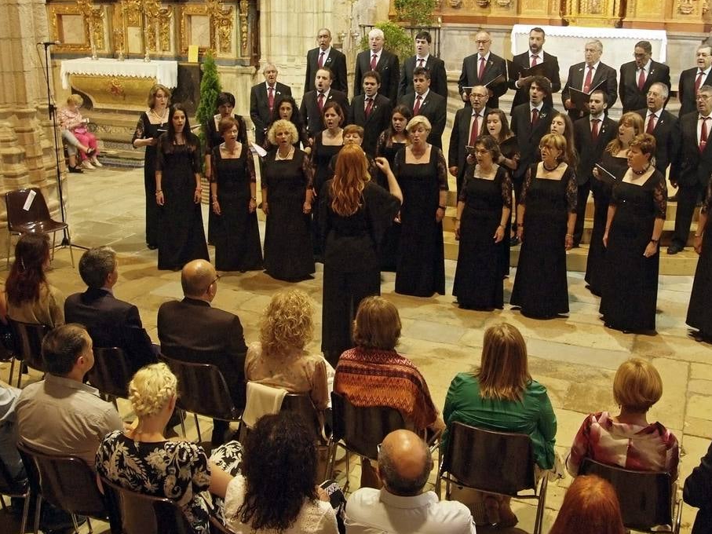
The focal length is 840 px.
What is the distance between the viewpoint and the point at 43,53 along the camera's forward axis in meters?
7.94

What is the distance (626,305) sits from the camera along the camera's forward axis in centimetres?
612

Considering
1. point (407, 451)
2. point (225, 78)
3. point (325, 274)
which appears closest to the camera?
point (407, 451)

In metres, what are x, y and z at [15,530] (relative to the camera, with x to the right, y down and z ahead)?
(-1.53, 1.19, 3.92)

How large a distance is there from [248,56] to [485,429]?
399 inches

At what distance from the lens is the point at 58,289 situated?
7.03m

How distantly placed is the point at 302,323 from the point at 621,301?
3.32 meters

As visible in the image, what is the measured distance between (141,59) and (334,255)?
9.34 meters

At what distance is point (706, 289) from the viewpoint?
19.4 feet

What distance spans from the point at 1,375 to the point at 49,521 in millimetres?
2041

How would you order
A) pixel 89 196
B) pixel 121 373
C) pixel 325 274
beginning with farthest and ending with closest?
pixel 89 196, pixel 325 274, pixel 121 373

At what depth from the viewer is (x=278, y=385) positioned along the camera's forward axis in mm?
3709

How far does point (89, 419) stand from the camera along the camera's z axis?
333cm

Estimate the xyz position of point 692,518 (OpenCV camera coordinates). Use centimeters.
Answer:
(163, 121, 401)

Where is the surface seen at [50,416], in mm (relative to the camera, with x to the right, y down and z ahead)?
(-1176, 575, 3324)

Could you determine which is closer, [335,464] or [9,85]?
[335,464]

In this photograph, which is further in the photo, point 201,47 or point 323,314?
point 201,47

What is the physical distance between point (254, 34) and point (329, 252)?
7.93 m

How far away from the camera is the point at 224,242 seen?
7.46 metres

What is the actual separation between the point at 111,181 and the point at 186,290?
775 centimetres

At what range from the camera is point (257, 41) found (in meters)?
12.5

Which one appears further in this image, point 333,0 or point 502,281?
point 333,0

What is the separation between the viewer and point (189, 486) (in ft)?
9.73
